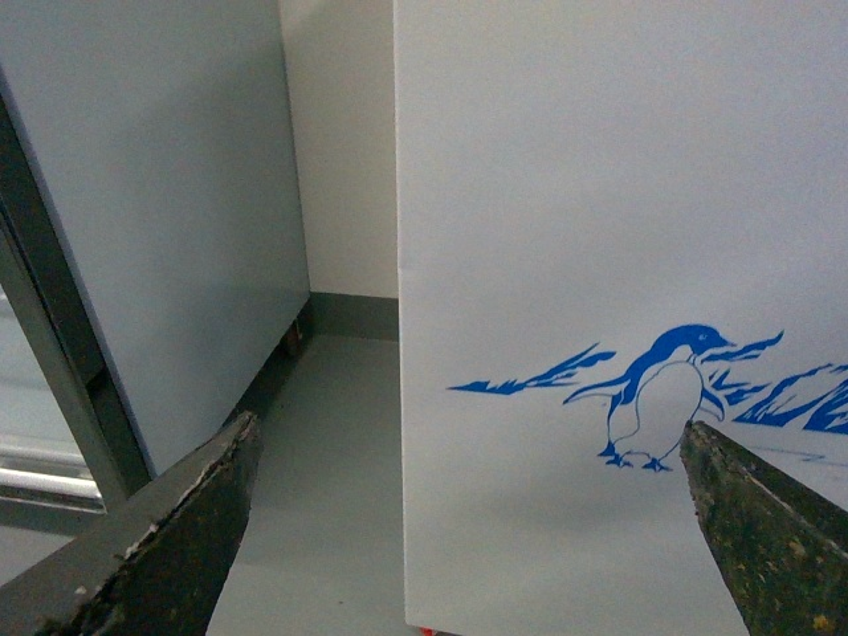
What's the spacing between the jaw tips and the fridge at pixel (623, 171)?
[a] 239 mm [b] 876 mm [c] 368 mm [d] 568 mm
a
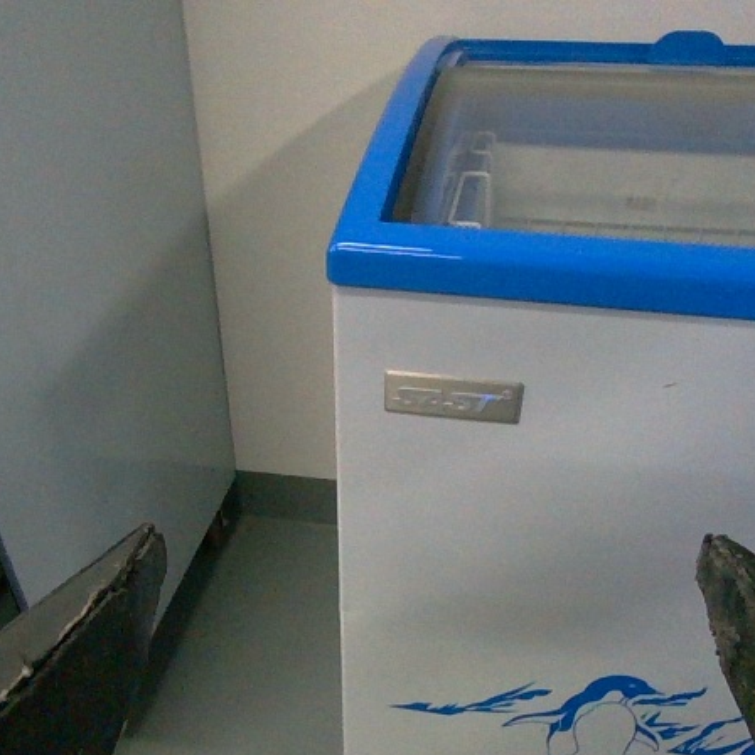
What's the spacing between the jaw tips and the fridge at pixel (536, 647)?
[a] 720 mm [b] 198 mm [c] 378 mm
c
